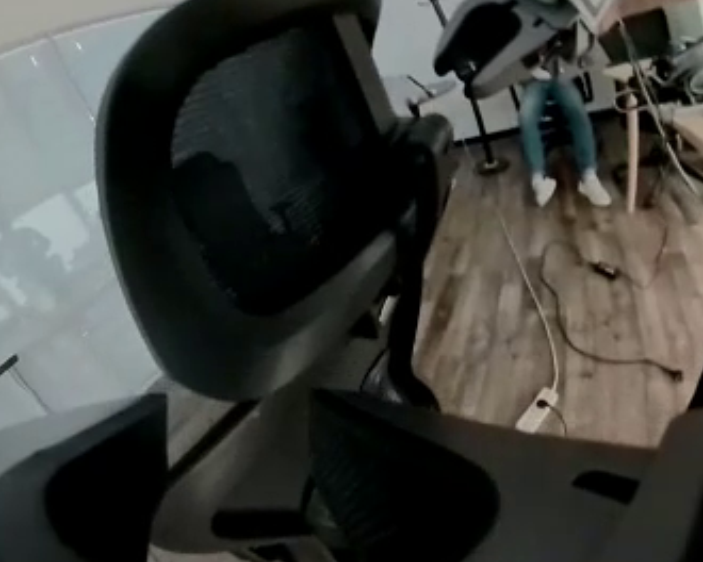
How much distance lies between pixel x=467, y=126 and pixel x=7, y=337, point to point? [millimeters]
3831
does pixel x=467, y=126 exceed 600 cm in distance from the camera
no
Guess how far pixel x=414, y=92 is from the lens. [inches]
85.2
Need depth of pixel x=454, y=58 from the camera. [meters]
0.316
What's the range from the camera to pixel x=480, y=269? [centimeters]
177.4
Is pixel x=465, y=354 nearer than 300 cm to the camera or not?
yes
